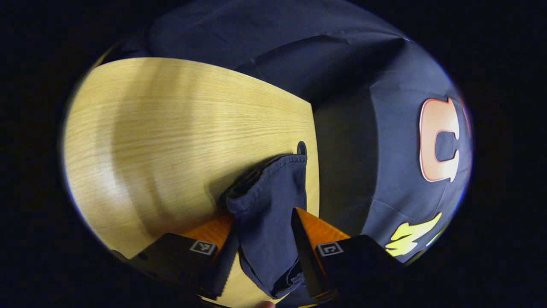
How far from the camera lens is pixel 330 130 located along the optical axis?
0.377m

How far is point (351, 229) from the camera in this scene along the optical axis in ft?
1.140

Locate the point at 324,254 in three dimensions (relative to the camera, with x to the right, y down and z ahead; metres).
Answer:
(0.029, 0.062, 0.053)

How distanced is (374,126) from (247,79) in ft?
1.068

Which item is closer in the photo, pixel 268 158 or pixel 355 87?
pixel 268 158

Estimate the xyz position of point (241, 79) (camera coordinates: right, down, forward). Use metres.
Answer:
(-0.041, -0.117, 0.154)

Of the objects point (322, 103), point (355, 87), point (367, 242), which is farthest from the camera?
point (322, 103)

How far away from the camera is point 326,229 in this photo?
0.288 ft

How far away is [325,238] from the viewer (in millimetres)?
75

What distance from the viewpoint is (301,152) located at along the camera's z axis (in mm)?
297

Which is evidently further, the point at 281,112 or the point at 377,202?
the point at 377,202

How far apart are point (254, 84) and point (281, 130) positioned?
0.331 ft

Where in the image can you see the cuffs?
(265,192)

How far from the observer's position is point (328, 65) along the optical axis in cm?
31.4

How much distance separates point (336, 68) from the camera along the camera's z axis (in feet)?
1.001

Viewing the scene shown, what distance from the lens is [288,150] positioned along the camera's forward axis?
258 millimetres

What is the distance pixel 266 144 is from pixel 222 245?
15.8 cm

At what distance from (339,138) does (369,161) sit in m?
0.115
